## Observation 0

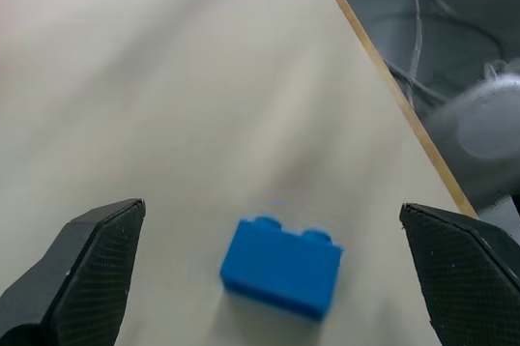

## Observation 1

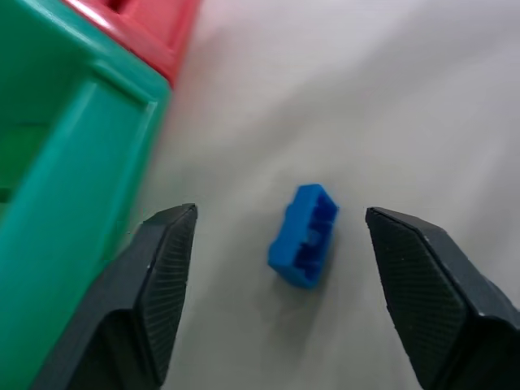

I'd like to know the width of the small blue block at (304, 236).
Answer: 1.8 cm
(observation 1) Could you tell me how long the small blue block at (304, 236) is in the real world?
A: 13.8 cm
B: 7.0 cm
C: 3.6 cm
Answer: C
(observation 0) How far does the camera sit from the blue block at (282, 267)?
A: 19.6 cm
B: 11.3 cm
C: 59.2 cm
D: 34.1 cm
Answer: B
